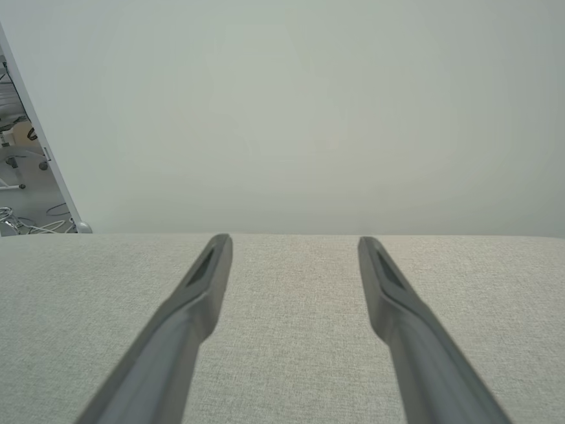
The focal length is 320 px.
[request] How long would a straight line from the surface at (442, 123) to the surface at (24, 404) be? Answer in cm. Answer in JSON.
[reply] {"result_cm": 65.1}
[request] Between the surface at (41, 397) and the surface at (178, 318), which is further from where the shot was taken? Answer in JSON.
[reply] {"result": "surface at (41, 397)"}
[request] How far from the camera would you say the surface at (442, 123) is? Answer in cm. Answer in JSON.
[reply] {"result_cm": 54.5}
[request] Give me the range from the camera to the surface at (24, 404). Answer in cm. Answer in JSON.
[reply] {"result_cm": 24.9}
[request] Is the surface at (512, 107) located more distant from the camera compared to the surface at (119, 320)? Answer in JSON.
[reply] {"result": true}
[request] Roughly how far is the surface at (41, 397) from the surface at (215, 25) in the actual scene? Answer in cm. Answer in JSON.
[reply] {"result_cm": 58.3}
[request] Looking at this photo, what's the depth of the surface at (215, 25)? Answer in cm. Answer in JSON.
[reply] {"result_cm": 56.4}
